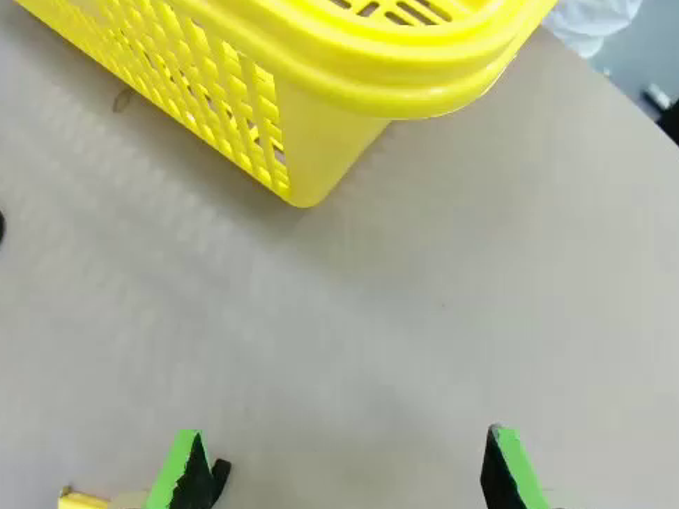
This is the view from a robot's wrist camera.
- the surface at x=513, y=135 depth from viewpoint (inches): 12
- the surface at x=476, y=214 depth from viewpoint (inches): 11
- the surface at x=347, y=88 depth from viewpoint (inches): 3
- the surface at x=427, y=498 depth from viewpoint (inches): 9
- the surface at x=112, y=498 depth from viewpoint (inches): 9
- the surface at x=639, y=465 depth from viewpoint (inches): 10
